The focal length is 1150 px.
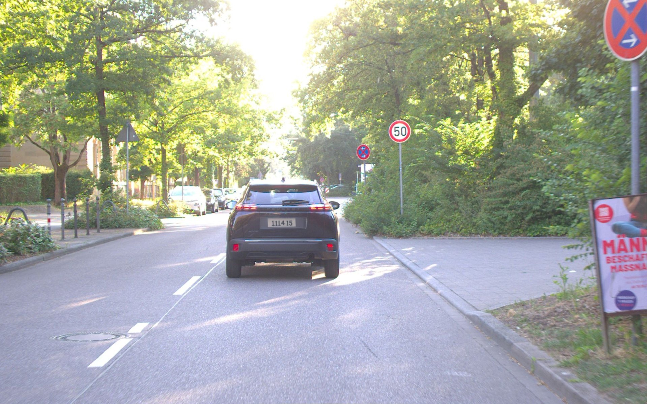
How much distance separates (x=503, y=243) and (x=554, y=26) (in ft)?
34.3

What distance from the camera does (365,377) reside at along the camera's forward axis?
9287 mm

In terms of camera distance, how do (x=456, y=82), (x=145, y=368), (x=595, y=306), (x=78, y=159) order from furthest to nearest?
1. (x=78, y=159)
2. (x=456, y=82)
3. (x=595, y=306)
4. (x=145, y=368)

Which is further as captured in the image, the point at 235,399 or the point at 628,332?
the point at 628,332

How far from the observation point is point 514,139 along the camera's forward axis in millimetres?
30840

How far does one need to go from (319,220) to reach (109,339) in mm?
6188

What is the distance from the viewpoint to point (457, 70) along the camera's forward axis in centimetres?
4206

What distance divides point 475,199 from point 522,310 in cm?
1720

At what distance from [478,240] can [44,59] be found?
17.1 m

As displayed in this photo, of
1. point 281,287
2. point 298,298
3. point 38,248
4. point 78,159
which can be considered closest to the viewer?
point 298,298

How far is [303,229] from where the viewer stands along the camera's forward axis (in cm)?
1703

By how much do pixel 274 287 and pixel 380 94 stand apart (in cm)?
3292

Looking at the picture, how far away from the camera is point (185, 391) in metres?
8.66

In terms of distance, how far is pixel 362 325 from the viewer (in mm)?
12407

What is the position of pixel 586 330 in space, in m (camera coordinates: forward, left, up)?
(10.54, -2.42, -1.21)

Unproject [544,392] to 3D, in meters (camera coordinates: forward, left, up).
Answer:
(8.50, -1.65, -1.42)

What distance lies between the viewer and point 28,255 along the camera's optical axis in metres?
22.7

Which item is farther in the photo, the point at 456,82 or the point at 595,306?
the point at 456,82

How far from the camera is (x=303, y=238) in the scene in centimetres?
1707

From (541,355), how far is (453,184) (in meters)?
21.5

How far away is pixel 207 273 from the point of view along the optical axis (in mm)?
18965

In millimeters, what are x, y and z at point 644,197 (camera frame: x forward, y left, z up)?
(8794, -2463, 3)

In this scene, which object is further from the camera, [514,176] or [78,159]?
[78,159]
